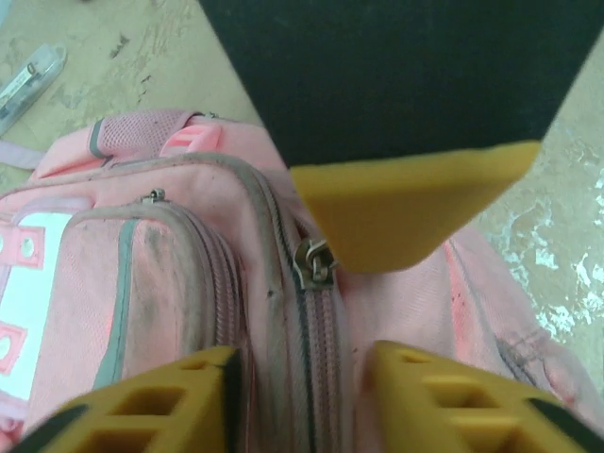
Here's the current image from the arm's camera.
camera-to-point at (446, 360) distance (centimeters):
7.8
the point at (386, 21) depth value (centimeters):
4.0
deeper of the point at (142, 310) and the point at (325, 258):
point at (142, 310)
